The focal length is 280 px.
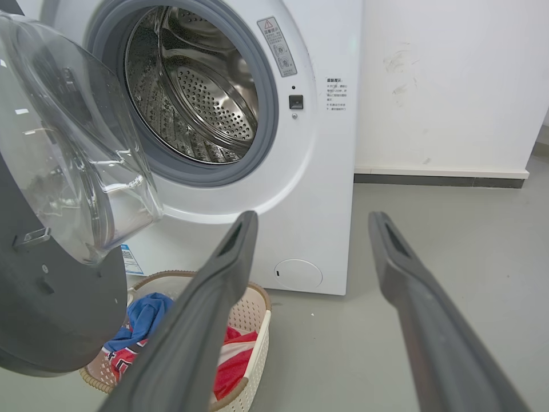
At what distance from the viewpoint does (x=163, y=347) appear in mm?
67

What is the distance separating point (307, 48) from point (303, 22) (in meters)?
0.031

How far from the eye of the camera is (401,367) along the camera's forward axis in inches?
21.35

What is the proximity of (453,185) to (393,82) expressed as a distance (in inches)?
18.89

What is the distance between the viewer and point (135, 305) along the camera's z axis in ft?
1.810

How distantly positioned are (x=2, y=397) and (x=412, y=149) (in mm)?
1293

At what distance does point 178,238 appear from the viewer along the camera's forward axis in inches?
26.59

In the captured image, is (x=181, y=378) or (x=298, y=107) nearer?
(x=181, y=378)

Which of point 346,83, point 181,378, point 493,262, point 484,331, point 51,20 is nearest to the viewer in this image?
point 181,378

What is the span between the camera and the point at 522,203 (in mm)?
904

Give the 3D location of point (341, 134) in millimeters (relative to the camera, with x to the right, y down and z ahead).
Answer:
(106, -115, 440)

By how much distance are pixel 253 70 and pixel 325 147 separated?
163 mm

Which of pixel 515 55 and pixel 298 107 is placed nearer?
pixel 298 107

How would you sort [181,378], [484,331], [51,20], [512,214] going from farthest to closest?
1. [512,214]
2. [484,331]
3. [51,20]
4. [181,378]

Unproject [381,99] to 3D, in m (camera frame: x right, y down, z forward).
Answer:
(0.369, -0.369, 0.939)

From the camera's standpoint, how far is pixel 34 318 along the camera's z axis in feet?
0.712

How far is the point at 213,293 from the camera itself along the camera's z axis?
0.272ft

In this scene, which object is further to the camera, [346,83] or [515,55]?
[515,55]

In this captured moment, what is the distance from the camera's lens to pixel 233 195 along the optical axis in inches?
23.12

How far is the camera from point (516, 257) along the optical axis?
720 mm

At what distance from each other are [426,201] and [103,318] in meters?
1.014

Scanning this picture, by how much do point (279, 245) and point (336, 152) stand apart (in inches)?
9.83

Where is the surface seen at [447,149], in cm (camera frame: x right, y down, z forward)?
(63.6, -20.9, 97.4)
